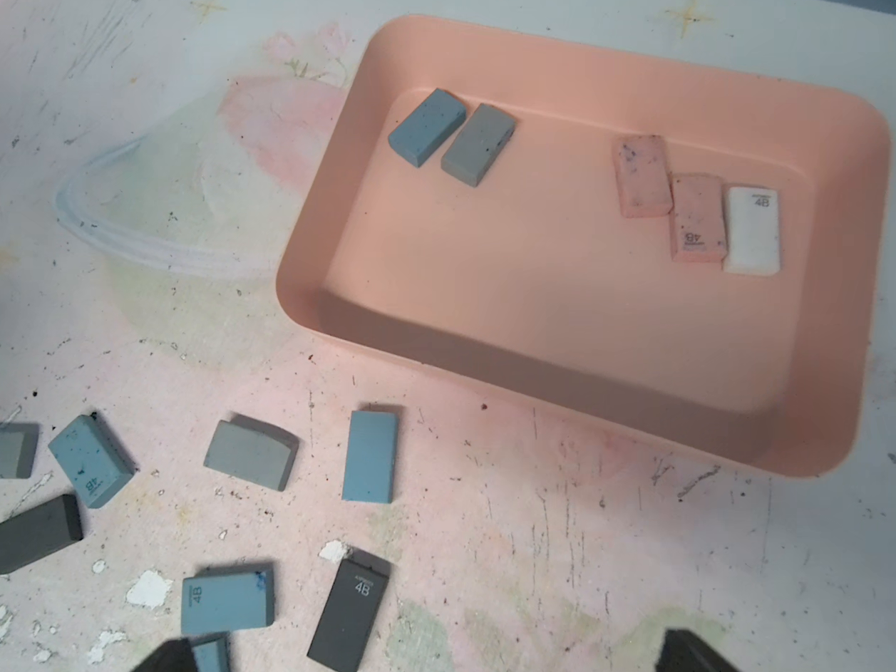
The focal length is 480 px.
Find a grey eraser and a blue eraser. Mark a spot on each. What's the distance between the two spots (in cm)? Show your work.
Grey eraser: pixel (487, 132), depth ~ 29.5 cm
Blue eraser: pixel (440, 114), depth ~ 30.1 cm
Gap in the image plane ~ 3.2 cm
Depth gap = 30.1 - 29.5 = 0.6 cm
Straight-line distance = sqrt(gap in the image plane**2 + depth gap**2) = sqrt(3.2**2 + 0.6**2) = 3.3 cm
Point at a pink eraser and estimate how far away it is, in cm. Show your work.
Pixel: (639, 153)
Edges: (637, 135), (648, 217)
Size in the image = sqrt((648 - 637)**2 + (217 - 135)**2) = 83 px
Real size ~ 4.8 cm
Distance = focal length * real size / size in the image = 480 * 4.8 / 83 = 27.8 cm
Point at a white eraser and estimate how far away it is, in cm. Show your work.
Pixel: (753, 203)
Edges: (751, 274), (754, 187)
Size in the image = sqrt((754 - 751)**2 + (274 - 187)**2) = 87 px
Real size ~ 4.8 cm
Distance = focal length * real size / size in the image = 480 * 4.8 / 87 = 26.5 cm
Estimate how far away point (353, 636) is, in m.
0.231
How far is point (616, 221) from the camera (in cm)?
28.1
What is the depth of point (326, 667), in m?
0.238
